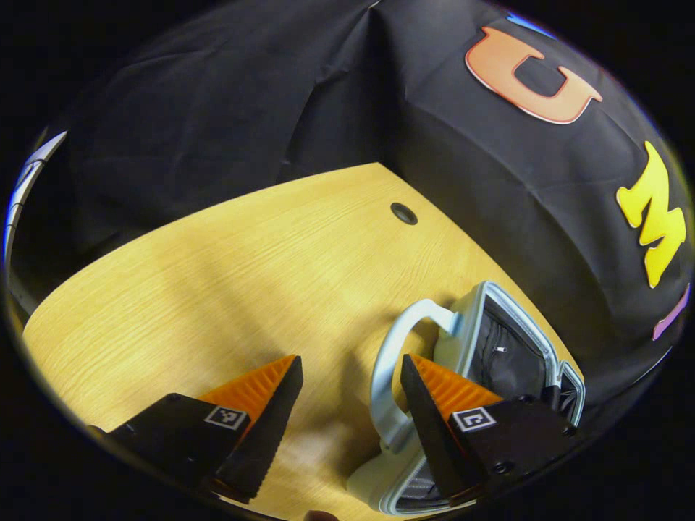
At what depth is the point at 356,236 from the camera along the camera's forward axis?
0.239 metres

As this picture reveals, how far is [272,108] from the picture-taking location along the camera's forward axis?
0.351 metres

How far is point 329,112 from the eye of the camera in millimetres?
413

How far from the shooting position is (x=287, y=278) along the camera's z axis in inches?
6.61

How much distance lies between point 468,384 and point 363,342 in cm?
8.9

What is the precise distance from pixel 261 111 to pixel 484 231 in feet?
1.768

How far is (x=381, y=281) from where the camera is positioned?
0.216 metres

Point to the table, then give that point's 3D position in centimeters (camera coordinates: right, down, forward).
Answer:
(245,268), at (-7.4, 0.7, 15.6)

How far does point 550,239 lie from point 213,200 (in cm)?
75.3

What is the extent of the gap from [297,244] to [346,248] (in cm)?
5.0

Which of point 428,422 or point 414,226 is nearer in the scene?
point 428,422

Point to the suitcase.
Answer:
(499, 348)

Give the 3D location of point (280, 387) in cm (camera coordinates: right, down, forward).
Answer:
(-3.5, 7.3, 9.7)

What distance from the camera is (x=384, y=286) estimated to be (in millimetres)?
215

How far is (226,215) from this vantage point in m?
0.175

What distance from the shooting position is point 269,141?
42.1 cm

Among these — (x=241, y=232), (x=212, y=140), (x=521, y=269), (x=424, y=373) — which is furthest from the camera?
(x=521, y=269)

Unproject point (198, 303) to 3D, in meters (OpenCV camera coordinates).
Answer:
(-0.097, 0.031, 0.123)

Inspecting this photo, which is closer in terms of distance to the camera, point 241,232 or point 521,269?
point 241,232
